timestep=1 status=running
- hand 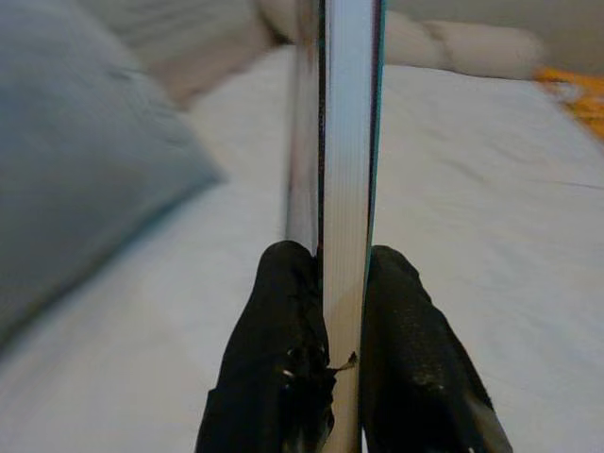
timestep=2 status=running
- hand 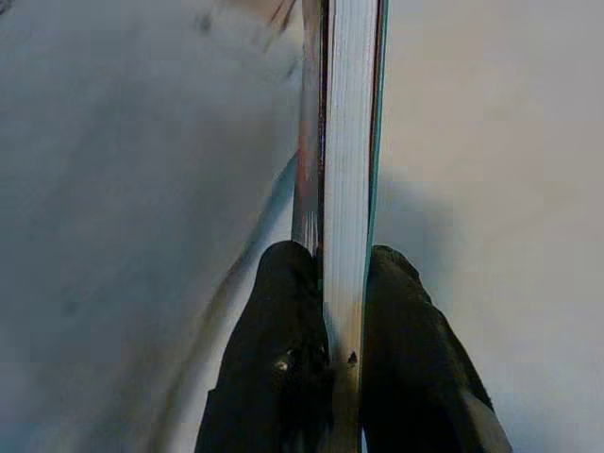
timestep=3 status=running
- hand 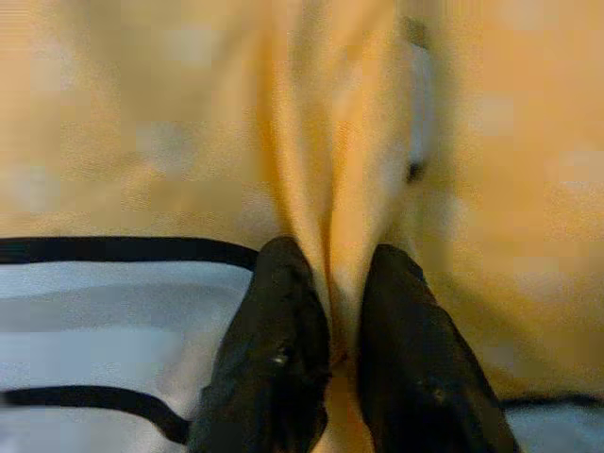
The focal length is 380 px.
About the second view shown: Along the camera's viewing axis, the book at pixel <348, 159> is 75 millimetres out.
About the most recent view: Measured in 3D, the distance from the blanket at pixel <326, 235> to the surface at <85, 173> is 54 millimetres.
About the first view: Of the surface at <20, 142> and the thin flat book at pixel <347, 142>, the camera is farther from the surface at <20, 142>.
